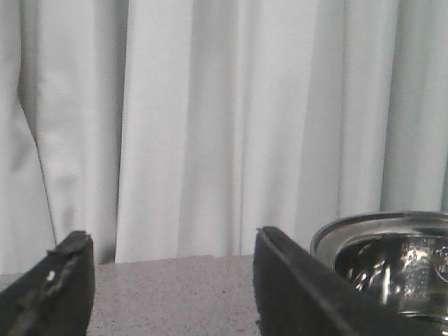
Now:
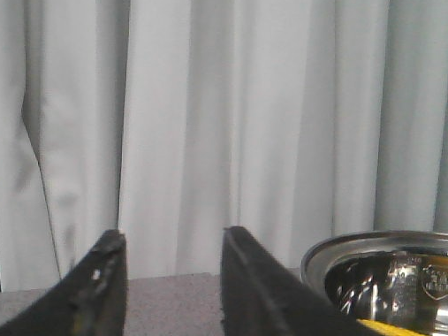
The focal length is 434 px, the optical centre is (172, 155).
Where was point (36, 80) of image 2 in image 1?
[32, 56]
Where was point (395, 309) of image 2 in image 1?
[407, 292]
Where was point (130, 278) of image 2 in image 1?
[130, 261]
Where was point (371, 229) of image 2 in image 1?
[379, 211]
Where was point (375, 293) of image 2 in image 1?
[387, 276]
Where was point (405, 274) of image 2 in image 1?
[417, 256]
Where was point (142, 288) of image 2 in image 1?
[143, 271]
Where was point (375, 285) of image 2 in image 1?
[387, 268]
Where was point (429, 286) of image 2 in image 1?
[442, 268]
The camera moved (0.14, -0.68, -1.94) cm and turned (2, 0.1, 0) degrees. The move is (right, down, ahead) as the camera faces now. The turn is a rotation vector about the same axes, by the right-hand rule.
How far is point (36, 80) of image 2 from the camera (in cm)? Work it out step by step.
Match in image 1: (32, 56)
Lens distortion: small
With the camera's turn undone = (32, 56) rotated by (-2, -0.1, 0) degrees = (32, 72)
Shift in y = 72 − 80 = -8 px, too small to triangulate
Depth by eye ≈ 57.3 cm
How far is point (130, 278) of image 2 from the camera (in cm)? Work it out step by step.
Match in image 1: (130, 261)
Lens distortion: small
With the camera's turn undone = (130, 261) rotated by (-2, -0.1, 0) degrees = (129, 277)
Shift in x = 129 − 130 = -1 px, too small to triangulate
Depth by eye ≈ 61.3 cm
